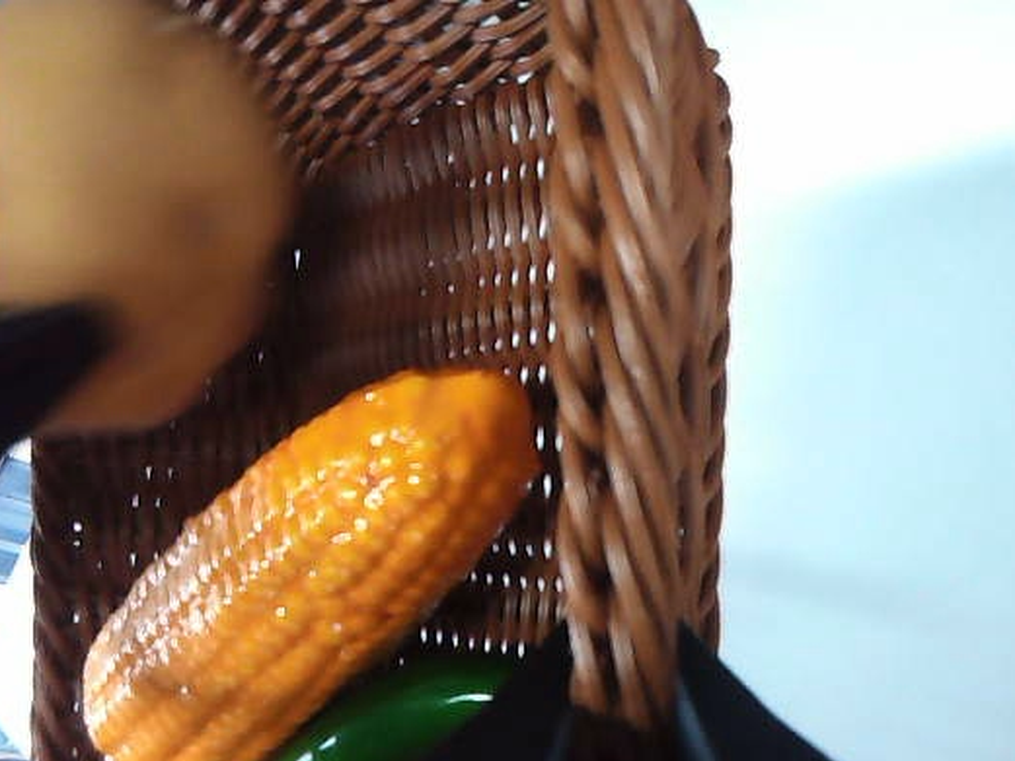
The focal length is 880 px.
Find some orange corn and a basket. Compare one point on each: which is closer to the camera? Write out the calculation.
Orange corn: pixel (314, 563), depth ≈ 14.7 cm
Basket: pixel (513, 160), depth ≈ 18.8 cm
Depths: 14.7 < 18.8
Closer: orange corn
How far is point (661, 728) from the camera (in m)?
0.106
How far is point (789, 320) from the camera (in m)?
0.374
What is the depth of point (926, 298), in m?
0.338
